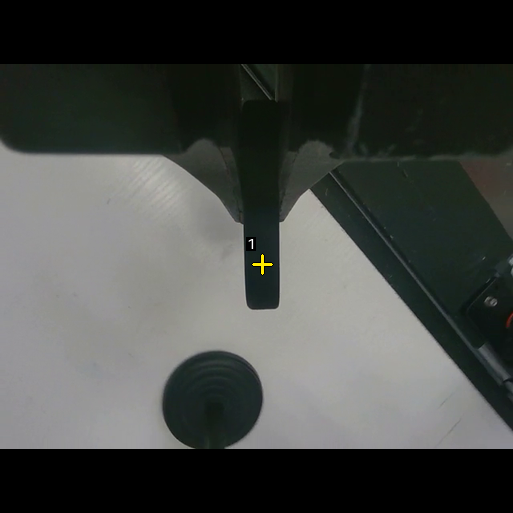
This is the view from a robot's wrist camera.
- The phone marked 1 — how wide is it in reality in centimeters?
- Somewhere near 1.3 centimeters.
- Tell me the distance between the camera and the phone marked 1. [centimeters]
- 11.6 centimeters.
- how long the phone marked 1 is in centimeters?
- I'd say 7.4 centimeters.
